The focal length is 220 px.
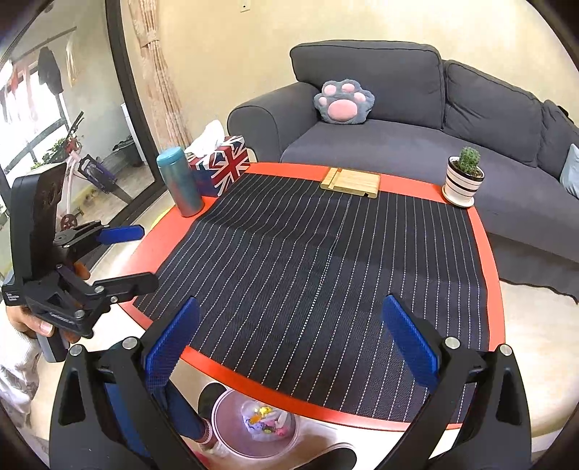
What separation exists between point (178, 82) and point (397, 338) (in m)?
1.620

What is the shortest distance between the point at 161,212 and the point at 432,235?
153.0cm

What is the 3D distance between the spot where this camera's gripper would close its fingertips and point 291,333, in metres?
0.167

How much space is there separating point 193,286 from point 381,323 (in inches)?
11.59

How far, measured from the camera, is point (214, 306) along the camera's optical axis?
12.21 inches

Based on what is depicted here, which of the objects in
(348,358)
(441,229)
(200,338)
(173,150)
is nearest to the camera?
(348,358)

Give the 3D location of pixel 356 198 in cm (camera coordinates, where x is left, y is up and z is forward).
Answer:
(-14.1, 7.5, 45.2)

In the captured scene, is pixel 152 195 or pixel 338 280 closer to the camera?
pixel 338 280

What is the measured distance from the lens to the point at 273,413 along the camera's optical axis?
1.633 feet

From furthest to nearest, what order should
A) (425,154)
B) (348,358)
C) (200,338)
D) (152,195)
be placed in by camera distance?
(152,195) → (425,154) → (200,338) → (348,358)

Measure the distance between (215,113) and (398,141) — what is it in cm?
109.0

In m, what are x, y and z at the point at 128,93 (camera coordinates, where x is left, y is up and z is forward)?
(1.112, 0.973, 0.999)

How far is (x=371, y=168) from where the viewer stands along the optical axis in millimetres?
631

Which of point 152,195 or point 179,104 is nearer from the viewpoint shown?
point 179,104

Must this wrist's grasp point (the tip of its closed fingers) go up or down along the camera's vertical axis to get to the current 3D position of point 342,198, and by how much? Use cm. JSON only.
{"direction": "up", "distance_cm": 11.2}

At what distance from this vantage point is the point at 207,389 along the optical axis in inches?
22.00

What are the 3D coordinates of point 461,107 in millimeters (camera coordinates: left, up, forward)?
(-820, 603, 690)

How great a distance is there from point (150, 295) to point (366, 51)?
1.196 m

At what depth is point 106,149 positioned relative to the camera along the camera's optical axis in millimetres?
1952

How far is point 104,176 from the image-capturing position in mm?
1208

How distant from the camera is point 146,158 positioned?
1.331 meters

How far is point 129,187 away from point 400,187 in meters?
2.275

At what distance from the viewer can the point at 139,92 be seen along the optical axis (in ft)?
3.367

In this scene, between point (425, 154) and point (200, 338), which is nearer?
point (200, 338)

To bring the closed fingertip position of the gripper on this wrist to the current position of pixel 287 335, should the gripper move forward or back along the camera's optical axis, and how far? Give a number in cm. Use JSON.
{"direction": "forward", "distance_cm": 13.9}

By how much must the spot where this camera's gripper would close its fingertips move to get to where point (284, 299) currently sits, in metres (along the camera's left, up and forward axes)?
(0.009, -0.056, 0.177)

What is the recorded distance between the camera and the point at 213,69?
1.011 metres
